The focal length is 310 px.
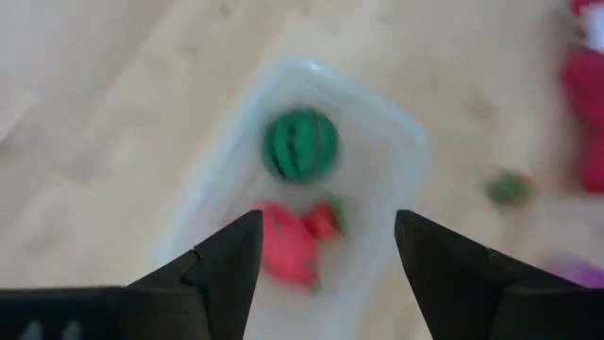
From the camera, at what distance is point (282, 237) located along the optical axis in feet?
0.716

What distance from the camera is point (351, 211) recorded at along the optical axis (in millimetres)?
272

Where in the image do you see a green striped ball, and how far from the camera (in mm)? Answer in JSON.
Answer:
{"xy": [301, 144], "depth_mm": 213}

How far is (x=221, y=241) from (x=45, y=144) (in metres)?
0.263

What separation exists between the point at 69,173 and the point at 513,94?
0.416 m

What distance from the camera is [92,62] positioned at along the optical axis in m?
0.264

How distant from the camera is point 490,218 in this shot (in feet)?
0.933

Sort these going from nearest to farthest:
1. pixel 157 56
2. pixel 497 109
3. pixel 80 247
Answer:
1. pixel 80 247
2. pixel 157 56
3. pixel 497 109

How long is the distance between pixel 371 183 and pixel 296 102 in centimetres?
10.0

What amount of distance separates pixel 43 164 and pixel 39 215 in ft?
0.137

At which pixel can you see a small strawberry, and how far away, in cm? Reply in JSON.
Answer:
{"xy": [324, 219], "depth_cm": 24.1}

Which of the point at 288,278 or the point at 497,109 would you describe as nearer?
the point at 288,278

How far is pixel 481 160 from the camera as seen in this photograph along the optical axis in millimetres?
291

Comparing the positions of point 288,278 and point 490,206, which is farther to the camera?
point 490,206

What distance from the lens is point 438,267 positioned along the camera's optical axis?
0.079m

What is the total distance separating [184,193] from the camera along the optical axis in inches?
10.24

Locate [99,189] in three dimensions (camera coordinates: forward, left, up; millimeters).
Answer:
(253, 171, -14)

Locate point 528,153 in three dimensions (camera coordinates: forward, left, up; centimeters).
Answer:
(29.7, -22.0, 1.9)

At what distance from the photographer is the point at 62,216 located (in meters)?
0.248
